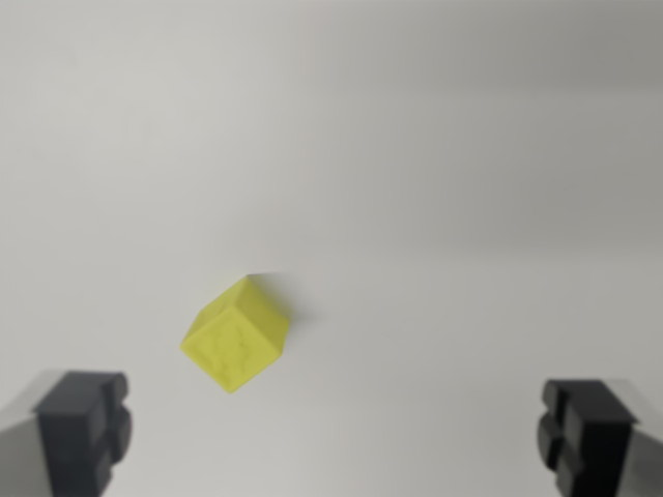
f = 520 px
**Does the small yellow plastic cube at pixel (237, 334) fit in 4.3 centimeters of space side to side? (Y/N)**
N

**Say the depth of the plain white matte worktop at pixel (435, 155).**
38.4 centimeters

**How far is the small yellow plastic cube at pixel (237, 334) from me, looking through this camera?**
38.3 centimeters

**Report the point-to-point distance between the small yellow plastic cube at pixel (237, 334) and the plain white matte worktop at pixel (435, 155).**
19.5 centimeters

